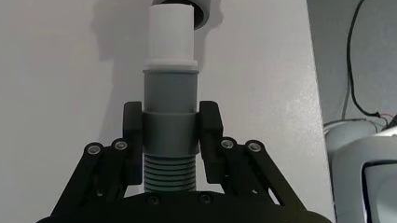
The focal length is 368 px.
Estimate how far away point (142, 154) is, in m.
0.16
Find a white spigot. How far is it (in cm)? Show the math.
Location: (171, 36)
Edge pixels: (171, 4), (171, 69)
Apparent size = 69 − 4 = 65 px
Physical size ≈ 3.1 cm
Depth = focal length × physical size / apparent size = 368 × 3.1 / 65 = 17.6 cm
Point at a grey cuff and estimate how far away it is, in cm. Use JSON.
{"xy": [170, 90], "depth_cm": 16.9}
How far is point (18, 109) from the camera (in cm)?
27.3
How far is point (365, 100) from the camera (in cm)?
92.3
